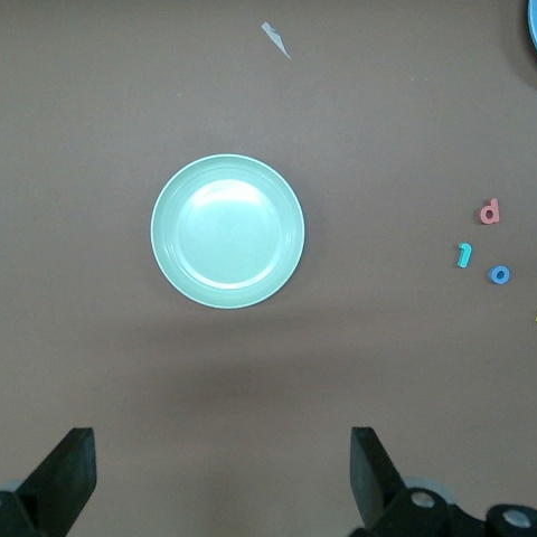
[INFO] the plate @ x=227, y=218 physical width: 19.6 cm
